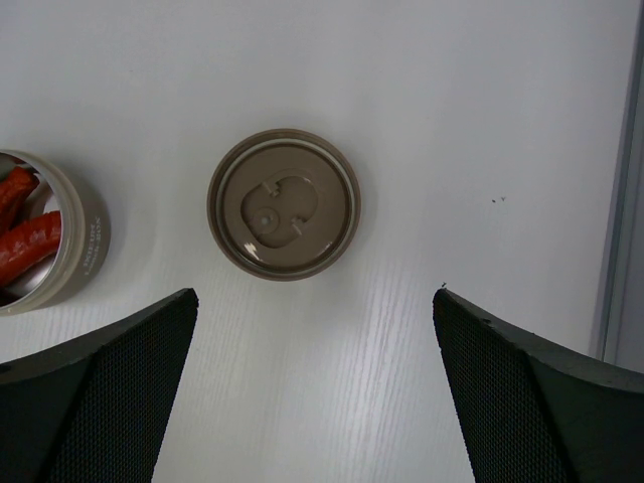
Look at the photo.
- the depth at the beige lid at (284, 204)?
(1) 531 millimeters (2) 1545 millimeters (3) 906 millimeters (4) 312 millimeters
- (4)
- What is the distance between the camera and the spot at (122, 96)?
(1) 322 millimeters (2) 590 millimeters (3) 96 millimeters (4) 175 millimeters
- (1)
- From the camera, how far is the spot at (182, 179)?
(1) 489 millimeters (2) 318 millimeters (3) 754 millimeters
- (2)
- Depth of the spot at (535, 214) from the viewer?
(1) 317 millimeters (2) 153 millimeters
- (1)
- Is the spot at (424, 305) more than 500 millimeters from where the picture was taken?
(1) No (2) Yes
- (1)
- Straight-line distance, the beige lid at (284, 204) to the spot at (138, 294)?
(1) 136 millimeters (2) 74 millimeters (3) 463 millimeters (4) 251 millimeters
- (1)
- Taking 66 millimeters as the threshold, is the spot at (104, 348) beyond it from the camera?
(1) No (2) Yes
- (2)
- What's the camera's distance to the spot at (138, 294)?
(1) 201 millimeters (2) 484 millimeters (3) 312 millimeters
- (3)
